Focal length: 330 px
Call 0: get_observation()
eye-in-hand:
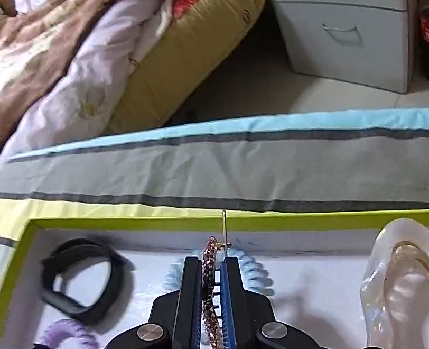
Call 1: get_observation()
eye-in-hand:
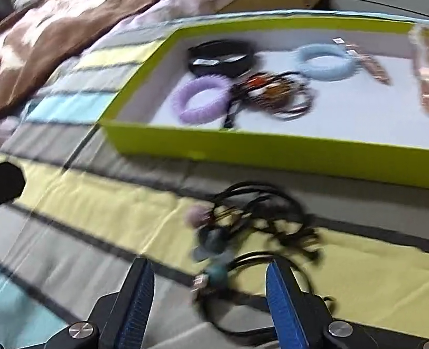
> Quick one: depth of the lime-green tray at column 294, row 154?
179 mm
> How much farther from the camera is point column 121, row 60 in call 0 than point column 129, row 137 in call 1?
375 mm
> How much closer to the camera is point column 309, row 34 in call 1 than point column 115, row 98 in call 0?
325 mm
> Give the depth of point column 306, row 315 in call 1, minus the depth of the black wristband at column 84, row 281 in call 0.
-117 mm
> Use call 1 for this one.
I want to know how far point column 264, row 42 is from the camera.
286 mm
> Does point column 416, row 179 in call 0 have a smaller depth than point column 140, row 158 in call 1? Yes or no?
yes
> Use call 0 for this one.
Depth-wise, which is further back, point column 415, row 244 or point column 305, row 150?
point column 305, row 150
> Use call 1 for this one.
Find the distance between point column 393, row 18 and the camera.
288 mm
